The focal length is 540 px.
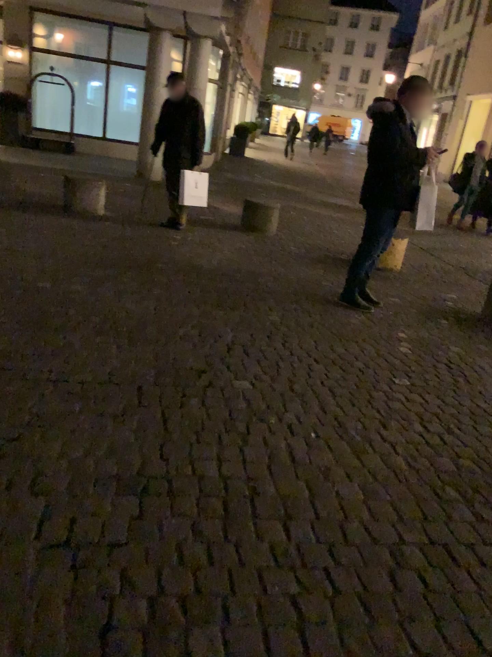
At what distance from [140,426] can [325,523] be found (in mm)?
862

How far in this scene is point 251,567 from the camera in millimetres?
1623

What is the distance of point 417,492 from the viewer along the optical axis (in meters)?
2.12

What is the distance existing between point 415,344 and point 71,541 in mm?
2891

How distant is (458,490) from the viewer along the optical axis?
2.18 metres

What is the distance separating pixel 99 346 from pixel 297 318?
1.55m

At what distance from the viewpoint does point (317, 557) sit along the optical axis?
1.71 metres

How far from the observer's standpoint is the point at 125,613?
1404 millimetres

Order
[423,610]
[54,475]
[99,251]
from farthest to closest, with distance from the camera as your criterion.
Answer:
[99,251] → [54,475] → [423,610]

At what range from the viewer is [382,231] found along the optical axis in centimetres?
425

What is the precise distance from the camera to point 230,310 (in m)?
3.92

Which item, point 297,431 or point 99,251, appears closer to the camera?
point 297,431

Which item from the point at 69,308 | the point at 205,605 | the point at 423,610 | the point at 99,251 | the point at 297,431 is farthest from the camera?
the point at 99,251

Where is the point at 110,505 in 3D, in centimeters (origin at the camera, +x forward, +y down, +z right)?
(178, 61, -44)

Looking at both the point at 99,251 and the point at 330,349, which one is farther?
the point at 99,251

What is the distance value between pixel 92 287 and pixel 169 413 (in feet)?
6.09

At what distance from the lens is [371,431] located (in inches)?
100

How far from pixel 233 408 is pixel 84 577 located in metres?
1.16

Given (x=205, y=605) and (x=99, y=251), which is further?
(x=99, y=251)

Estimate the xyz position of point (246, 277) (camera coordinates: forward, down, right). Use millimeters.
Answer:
(4812, -392, 8)

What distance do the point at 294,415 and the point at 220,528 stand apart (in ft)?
2.96

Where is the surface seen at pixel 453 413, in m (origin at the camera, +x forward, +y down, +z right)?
(2.87, 0.49, 1.10)

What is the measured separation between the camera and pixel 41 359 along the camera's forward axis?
272 centimetres
